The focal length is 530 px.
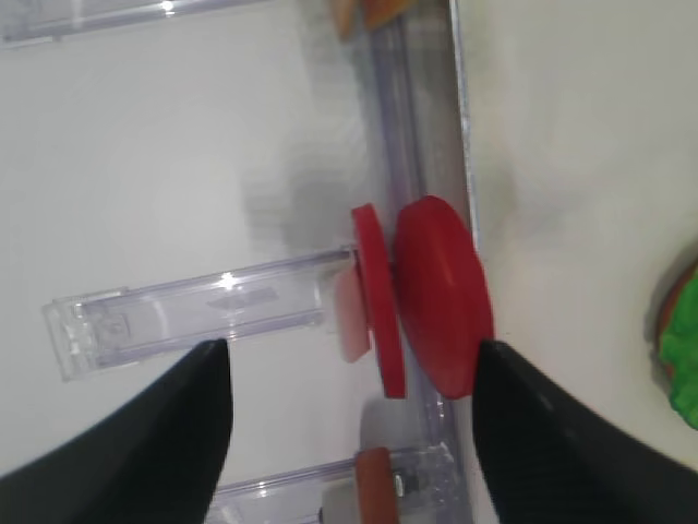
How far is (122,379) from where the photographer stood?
10.46 inches

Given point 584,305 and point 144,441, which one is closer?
point 144,441

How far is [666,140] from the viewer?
0.845ft

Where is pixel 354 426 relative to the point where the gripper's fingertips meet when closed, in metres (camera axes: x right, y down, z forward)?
(0.001, 0.071, 0.160)

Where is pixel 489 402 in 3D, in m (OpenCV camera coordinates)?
(0.028, 0.033, 0.107)

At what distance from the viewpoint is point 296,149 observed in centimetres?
25.0

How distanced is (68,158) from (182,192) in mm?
52

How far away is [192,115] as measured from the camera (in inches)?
9.60

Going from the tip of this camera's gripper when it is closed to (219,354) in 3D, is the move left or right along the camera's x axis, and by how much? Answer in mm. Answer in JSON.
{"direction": "left", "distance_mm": 27}

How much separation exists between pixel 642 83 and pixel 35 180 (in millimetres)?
283

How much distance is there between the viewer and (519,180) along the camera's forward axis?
259 millimetres

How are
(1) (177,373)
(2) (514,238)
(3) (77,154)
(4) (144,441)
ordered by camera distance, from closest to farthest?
(4) (144,441), (1) (177,373), (3) (77,154), (2) (514,238)

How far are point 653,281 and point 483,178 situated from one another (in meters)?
0.104

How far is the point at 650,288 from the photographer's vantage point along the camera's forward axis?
27.4 cm

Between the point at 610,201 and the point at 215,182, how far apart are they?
191mm

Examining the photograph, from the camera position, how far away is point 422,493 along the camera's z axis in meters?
0.290

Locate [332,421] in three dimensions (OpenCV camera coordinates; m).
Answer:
(-0.010, 0.096, 0.279)

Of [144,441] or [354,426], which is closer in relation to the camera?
[144,441]

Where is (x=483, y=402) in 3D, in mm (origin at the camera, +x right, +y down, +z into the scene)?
(27, 34, 110)

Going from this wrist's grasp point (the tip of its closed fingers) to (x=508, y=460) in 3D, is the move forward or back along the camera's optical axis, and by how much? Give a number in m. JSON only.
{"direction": "back", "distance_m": 0.023}

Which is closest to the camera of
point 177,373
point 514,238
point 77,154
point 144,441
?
point 144,441

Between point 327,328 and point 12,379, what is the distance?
0.155 meters

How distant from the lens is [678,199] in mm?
264

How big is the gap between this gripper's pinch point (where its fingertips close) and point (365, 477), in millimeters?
132

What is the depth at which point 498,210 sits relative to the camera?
26.2 cm

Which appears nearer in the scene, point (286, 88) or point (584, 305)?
point (286, 88)

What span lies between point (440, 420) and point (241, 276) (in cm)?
12.9
